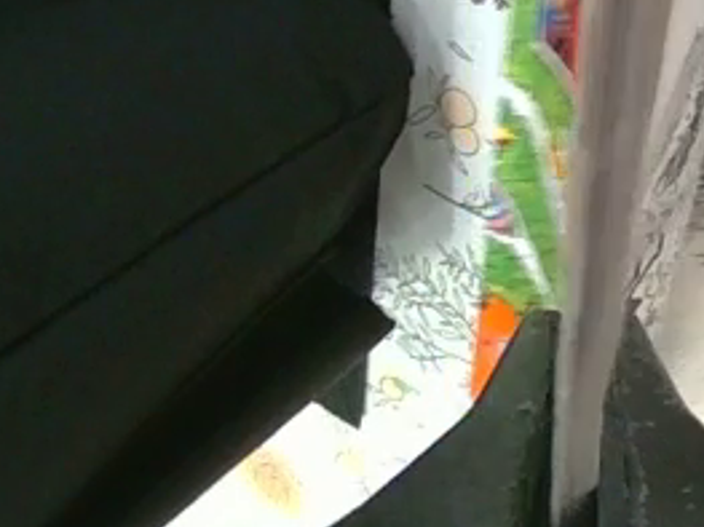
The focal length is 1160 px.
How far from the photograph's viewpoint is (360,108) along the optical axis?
0.812 feet

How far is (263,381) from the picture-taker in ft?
0.85

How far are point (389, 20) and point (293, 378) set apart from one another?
0.08 meters

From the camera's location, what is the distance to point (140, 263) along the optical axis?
217 millimetres

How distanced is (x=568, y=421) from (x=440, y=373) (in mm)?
206

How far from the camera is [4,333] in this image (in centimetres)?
20.1

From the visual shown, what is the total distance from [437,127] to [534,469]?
7.25 inches

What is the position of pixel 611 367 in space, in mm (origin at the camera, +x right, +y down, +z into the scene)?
(26, 11, 114)

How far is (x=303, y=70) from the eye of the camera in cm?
24.3

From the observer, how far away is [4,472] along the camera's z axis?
204 mm

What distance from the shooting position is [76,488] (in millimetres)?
221

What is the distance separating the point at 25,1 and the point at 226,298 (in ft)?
0.21

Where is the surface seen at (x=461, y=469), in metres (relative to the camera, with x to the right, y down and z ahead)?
(0.009, 0.016, 0.091)

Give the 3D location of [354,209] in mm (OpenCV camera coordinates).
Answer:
(2, -12, 262)

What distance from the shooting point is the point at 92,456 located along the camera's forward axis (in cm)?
21.9

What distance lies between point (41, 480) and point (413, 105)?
11.5 cm

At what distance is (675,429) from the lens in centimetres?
9.6
